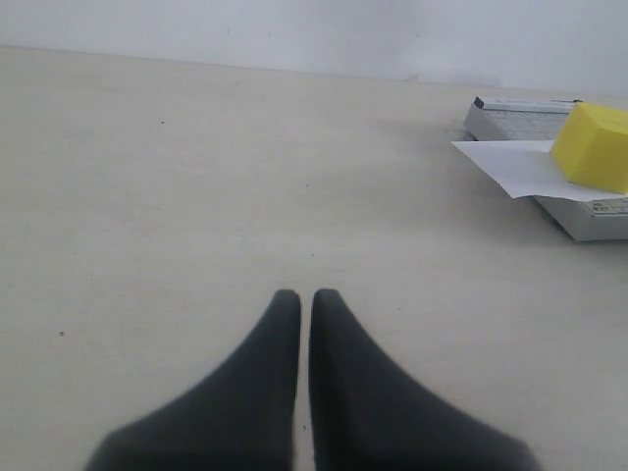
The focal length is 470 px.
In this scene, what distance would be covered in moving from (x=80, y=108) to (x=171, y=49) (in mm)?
162

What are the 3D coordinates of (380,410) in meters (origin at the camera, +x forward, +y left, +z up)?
(0.063, -0.010, -0.026)

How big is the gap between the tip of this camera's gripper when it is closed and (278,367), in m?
0.042

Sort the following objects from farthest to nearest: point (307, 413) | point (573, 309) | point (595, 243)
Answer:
point (595, 243) > point (573, 309) > point (307, 413)

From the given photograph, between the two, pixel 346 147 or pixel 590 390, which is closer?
pixel 590 390

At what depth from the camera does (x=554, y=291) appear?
1.302 ft

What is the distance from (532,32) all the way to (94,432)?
0.750 metres

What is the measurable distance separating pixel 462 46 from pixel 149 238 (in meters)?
0.555

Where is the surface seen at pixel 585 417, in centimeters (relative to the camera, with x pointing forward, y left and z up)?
(30.7, -17.9, -13.1)

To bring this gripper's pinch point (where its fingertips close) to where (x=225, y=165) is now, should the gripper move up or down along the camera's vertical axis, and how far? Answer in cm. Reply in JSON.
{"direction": "up", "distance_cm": 7.6}

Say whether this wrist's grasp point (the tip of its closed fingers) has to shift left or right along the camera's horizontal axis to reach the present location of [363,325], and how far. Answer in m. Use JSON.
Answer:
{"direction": "right", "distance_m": 0.040}

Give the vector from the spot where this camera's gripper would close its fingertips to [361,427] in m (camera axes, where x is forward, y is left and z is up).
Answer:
(-0.063, -0.007, 0.002)

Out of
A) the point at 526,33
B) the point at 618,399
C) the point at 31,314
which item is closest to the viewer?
the point at 31,314

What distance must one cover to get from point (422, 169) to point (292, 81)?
0.236m

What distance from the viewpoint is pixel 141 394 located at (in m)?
0.268

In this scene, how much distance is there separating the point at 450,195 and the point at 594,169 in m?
0.134

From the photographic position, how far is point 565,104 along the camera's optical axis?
2.034ft

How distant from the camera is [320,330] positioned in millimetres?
96

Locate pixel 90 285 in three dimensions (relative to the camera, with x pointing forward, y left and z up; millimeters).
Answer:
(321, 146, -48)

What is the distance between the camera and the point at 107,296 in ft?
1.037

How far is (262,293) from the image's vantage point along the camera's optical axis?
340 millimetres

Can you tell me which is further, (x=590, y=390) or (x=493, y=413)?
(x=590, y=390)

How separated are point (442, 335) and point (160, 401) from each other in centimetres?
19.3

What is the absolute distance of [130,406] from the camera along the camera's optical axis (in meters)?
0.262

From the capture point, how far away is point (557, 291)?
0.397 meters

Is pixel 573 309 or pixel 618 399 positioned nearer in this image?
pixel 618 399

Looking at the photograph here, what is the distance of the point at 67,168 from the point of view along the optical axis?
42.2cm
